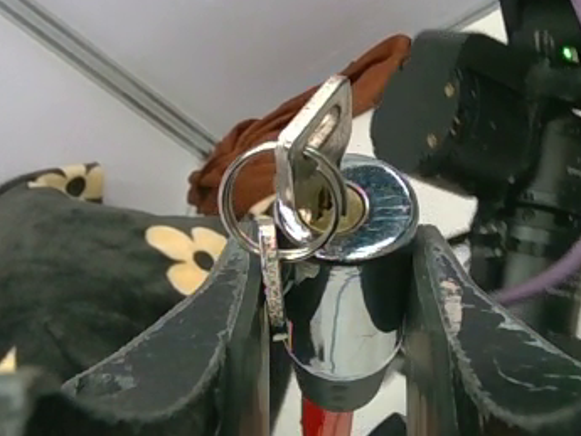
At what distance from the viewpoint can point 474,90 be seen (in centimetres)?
30.3

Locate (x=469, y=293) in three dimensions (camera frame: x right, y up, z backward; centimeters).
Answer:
(2.6, -1.1, -10.5)

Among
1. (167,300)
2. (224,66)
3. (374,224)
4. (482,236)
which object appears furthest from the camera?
(224,66)

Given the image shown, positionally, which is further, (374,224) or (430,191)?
(430,191)

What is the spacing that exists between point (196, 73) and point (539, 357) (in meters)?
0.95

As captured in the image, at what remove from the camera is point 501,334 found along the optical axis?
9.0 cm

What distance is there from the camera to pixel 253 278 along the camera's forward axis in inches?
4.55

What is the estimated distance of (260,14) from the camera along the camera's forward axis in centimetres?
90.4

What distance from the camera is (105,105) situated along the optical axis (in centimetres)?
100.2

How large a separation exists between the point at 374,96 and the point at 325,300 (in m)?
0.71

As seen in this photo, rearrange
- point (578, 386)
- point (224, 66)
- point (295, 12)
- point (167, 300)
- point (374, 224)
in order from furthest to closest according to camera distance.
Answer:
point (224, 66)
point (295, 12)
point (167, 300)
point (374, 224)
point (578, 386)

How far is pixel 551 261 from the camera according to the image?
0.33m

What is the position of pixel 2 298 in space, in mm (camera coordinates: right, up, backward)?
(-234, -65, -628)

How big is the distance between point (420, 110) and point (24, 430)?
0.28 m

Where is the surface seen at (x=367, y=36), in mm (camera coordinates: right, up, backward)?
(100, 233, -910)

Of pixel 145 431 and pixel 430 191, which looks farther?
pixel 430 191

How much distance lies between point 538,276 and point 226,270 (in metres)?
0.24

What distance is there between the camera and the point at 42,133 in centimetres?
91.8

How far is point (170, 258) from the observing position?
68.1 centimetres

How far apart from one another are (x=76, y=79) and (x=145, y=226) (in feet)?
1.20

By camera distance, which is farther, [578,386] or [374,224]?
[374,224]

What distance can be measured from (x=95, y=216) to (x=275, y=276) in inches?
24.21

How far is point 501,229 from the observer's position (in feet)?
1.11
